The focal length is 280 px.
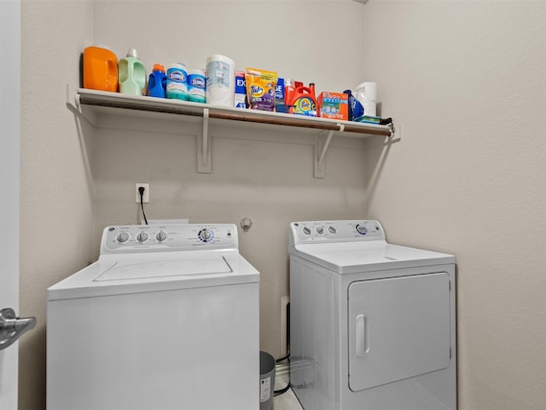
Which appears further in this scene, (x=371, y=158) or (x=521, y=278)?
(x=371, y=158)

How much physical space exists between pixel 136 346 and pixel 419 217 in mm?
1571

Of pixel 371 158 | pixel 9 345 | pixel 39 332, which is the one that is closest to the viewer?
pixel 9 345

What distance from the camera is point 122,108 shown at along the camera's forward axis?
4.90ft

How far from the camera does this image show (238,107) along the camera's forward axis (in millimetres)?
1621

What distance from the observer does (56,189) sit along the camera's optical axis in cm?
116

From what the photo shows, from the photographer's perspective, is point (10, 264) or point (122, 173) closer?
point (10, 264)

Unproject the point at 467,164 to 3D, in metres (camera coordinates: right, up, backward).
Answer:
(0.98, 0.20, -1.35)

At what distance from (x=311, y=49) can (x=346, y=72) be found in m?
0.33

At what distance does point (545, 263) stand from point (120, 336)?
160 cm

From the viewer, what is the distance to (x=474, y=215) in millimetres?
1317

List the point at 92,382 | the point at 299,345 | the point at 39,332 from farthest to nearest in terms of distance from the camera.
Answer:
the point at 299,345, the point at 39,332, the point at 92,382

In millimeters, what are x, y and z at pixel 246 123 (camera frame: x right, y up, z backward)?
(-166, 511, -1735)

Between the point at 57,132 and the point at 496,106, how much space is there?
1.92 meters

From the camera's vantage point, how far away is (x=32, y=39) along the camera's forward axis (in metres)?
1.00

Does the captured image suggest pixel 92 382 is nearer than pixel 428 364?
Yes

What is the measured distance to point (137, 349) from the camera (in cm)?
94

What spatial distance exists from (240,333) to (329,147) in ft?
4.89

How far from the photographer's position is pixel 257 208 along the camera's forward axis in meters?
1.90

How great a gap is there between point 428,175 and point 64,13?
1.96 meters

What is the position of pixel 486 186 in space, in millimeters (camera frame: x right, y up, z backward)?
(1003, 85, -1259)

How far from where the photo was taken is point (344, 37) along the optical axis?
214 cm

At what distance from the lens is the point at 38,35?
104 centimetres
